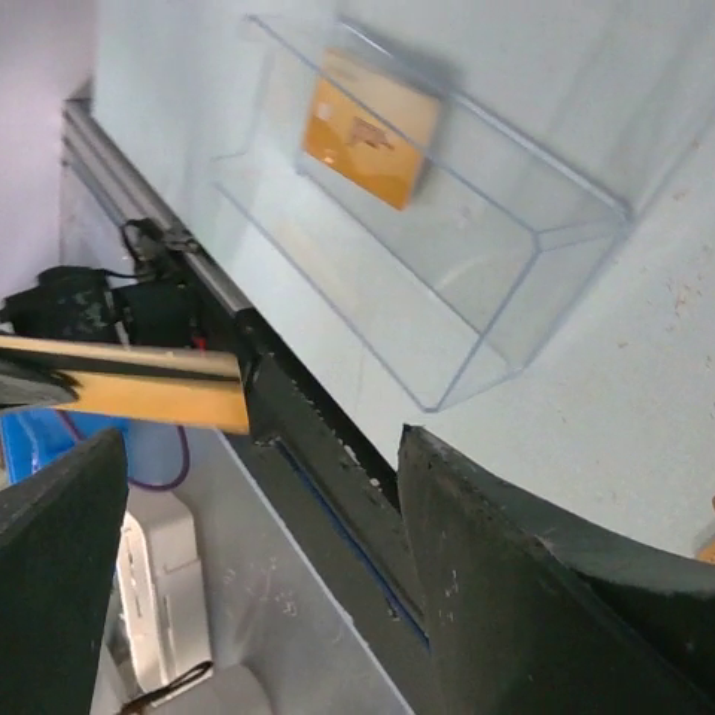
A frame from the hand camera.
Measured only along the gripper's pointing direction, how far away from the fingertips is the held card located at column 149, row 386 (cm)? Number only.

4.4

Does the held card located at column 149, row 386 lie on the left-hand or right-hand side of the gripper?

left

